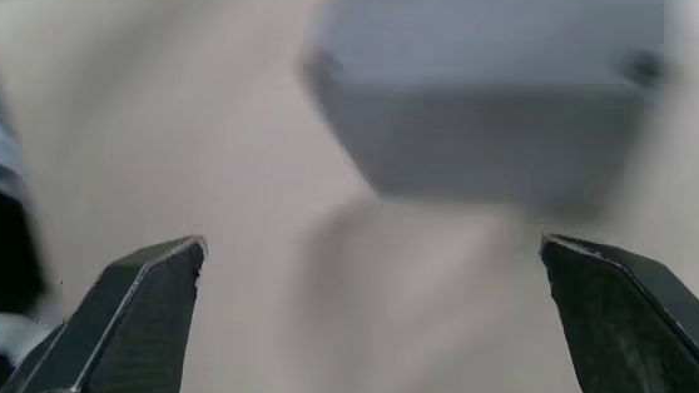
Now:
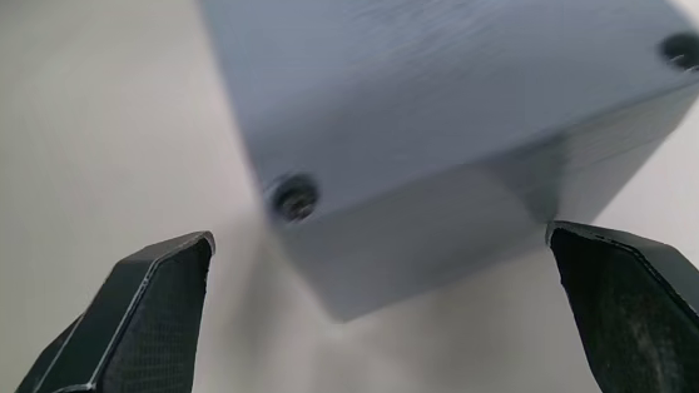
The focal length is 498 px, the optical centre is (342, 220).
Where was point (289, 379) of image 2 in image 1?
[412, 312]
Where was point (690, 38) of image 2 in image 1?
moved
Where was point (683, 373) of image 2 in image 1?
on the gripper
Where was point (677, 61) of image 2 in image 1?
moved
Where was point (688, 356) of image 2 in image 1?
on the gripper
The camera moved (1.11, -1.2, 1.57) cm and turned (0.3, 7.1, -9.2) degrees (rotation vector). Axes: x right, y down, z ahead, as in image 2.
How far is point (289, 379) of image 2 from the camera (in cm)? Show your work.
Match in image 1: (412, 312)
Lens distortion: small
With the camera's turn undone = (412, 312) rotated by (-0.3, -7.1, 9.2) degrees = (334, 319)
Parallax in y = 319 - 379 = -60 px
Pixels from centre = 319 - 220 = 99 px
Depth = (focal length * move down - pixels from centre * move ahead) / parallax = (498 * (-1.2) - 99 * 1.57) / (-60) = (-597.6 - 155.43) / (-60) = -753.03 / (-60) = 12.6 cm
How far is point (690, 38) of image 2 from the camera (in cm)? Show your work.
Match in image 1: it moved, so can't triangulate
Estimated depth ~ 7.5 cm
